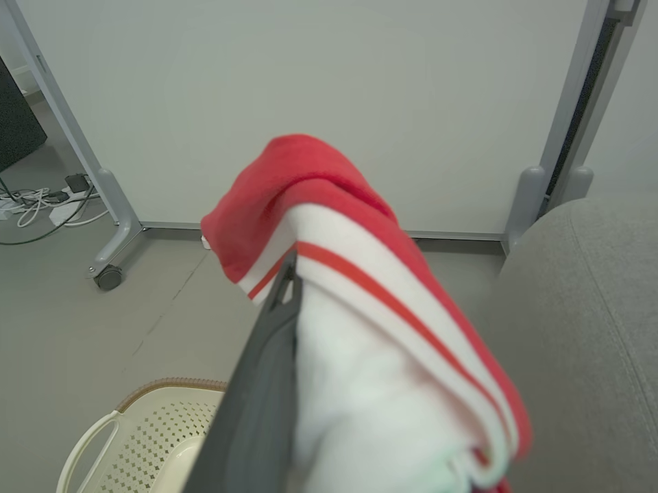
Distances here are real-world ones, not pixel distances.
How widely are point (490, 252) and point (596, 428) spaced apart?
61.5 cm

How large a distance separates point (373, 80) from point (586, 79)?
1.086 ft

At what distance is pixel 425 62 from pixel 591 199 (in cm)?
32.1

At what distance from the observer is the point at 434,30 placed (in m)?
0.504

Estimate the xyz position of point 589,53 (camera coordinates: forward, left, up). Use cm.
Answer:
(49.0, -38.9, 28.8)

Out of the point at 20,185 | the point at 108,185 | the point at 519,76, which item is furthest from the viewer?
the point at 20,185

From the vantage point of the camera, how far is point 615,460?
20.7 centimetres

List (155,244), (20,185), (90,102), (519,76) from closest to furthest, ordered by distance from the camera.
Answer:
(519,76)
(90,102)
(155,244)
(20,185)

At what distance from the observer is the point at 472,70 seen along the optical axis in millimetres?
532

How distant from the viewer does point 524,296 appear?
367 mm

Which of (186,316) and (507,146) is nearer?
(507,146)

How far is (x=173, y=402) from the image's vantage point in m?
0.463

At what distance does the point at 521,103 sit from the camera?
55.2 centimetres

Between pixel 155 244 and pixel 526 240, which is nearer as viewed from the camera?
pixel 526 240

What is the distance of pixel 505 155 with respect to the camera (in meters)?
0.614

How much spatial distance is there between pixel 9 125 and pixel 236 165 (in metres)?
1.719

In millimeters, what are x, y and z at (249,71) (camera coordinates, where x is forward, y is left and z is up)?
(586, 144, 314)

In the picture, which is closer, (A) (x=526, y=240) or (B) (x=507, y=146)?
(A) (x=526, y=240)

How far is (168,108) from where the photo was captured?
2.154 ft

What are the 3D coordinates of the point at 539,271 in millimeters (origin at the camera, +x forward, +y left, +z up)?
(357, -221, -27)

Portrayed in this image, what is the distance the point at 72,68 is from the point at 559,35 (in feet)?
2.851

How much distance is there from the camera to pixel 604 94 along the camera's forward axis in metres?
0.521

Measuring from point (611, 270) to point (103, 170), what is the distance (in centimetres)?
96.8
